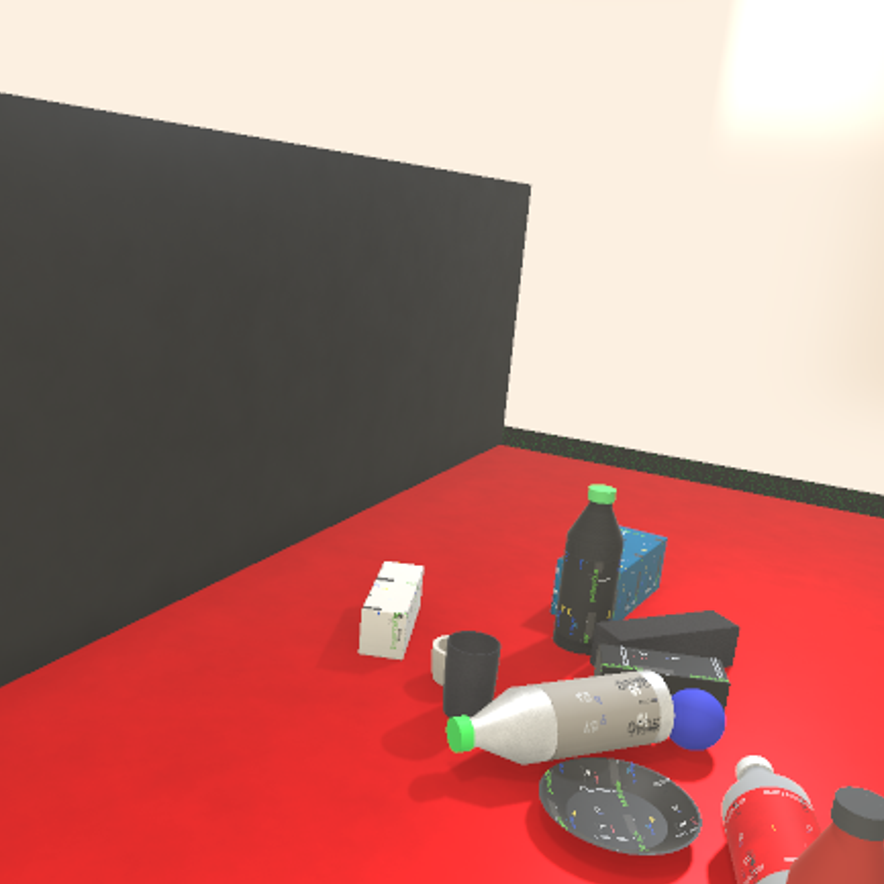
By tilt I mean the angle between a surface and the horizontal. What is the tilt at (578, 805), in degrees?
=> 1
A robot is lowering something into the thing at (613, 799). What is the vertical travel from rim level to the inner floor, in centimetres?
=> 1.4
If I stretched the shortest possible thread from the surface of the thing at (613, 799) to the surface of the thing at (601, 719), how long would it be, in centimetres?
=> 0.8
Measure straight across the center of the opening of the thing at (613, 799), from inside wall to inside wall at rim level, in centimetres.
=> 12.6
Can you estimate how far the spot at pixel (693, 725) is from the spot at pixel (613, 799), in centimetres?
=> 11.9
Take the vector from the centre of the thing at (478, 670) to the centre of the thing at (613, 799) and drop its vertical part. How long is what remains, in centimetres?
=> 19.5
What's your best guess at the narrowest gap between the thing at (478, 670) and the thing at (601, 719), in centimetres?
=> 2.7
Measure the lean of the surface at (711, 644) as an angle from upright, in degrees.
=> 0
